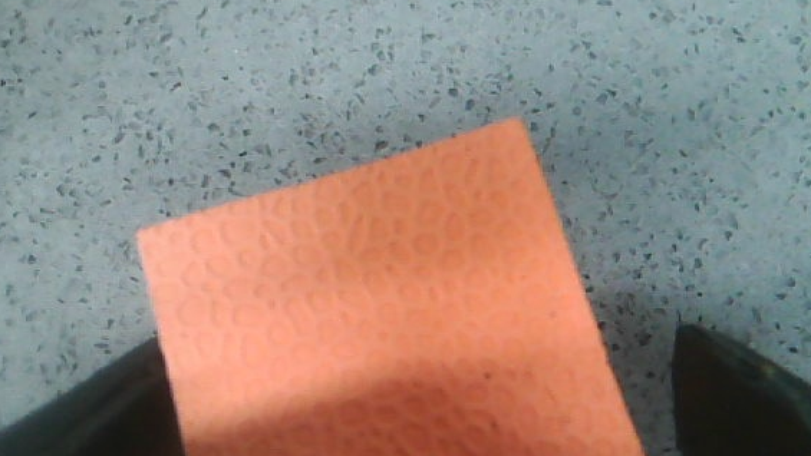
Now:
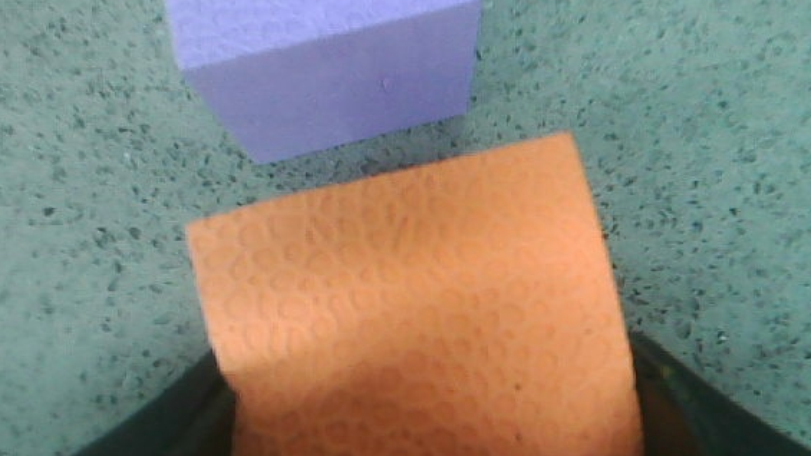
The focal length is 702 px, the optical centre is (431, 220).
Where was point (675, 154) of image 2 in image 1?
[95, 285]
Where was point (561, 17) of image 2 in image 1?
[9, 112]
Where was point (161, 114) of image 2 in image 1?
out of view
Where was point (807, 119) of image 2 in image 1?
hidden
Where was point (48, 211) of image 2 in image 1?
out of view
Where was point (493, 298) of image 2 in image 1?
moved
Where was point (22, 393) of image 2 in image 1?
out of view
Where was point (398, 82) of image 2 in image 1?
out of view
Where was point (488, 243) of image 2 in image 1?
moved
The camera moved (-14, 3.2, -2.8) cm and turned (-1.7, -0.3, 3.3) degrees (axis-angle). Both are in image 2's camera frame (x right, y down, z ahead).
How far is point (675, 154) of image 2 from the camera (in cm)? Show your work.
Match in image 1: (95, 285)
Lens distortion: small
Corrected for the turn = (95, 285) rotated by (1.7, 0.3, -3.3) degrees = (104, 283)
Disparity in x = 104 - 675 = -571 px
Pixels from centre = 104 - 431 = -327 px
Depth = (focal length * move right - pixels from centre * move ahead) / disparity = (702 * (-14) - (-327) * (-2.8)) / (-571) = (-9828 - 915.6) / (-571) = -10743.6 / (-571) = 18.8 cm
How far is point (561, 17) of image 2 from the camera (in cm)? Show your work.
Match in image 1: (9, 112)
Lens distortion: small
Corrected for the turn = (9, 112) rotated by (1.7, 0.3, -3.3) degrees = (6, 115)
Disparity in x = 6 - 561 = -555 px
Pixels from centre = 6 - 431 = -425 px
Depth = (focal length * move right - pixels from centre * move ahead) / disparity = (702 * (-14) - (-425) * (-2.8)) / (-555) = (-9828 - 1190) / (-555) = -11018 / (-555) = 19.9 cm
